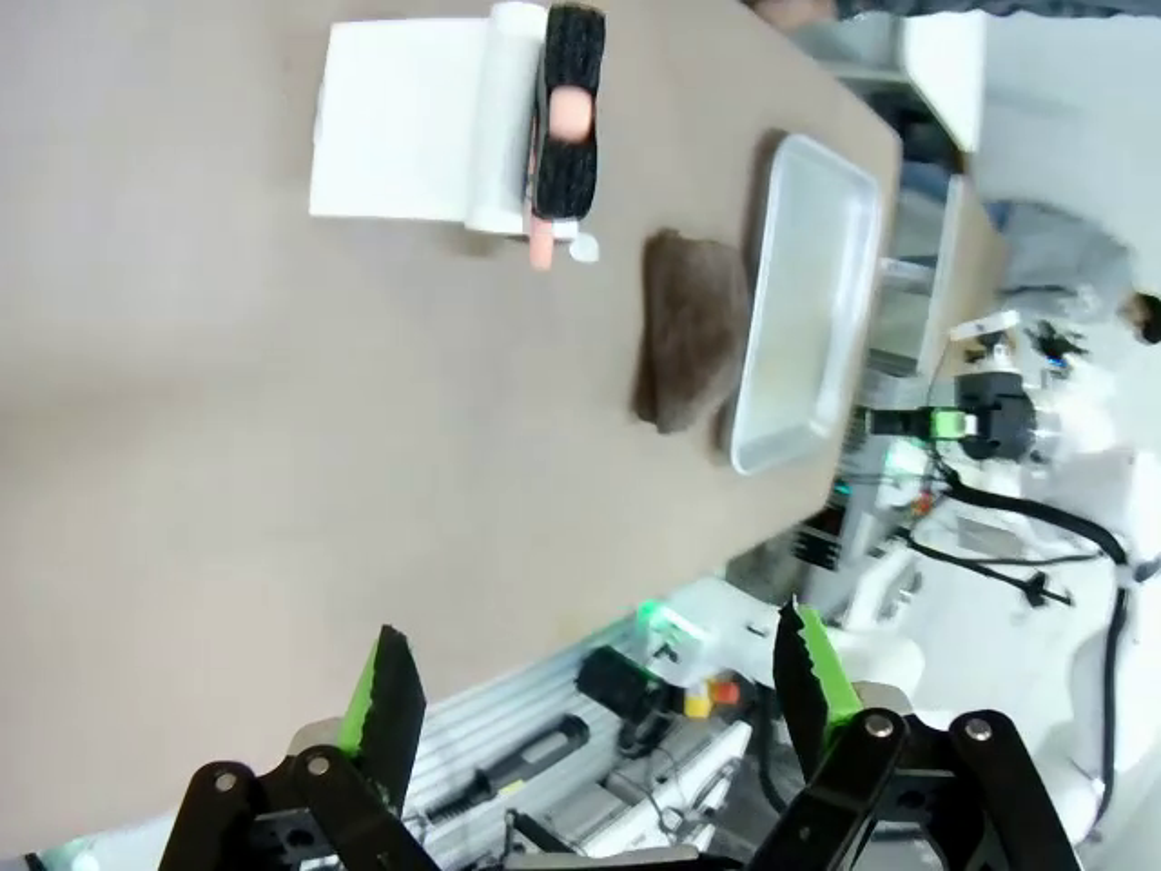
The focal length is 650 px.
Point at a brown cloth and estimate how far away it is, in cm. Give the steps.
Location: (695, 280)
Edges: (688, 425), (700, 240)
Apparent span = √((700 - 688)² + (425 - 240)²) = 185 px
Physical span ≈ 15.6 cm
Distance from the camera = focal length · physical span / apparent span = 650 · 15.6 / 185 = 54.8 cm
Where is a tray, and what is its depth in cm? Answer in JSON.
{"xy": [820, 231], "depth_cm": 71.3}
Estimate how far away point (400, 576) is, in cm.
41.4
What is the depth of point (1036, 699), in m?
3.09
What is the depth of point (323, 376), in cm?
33.0
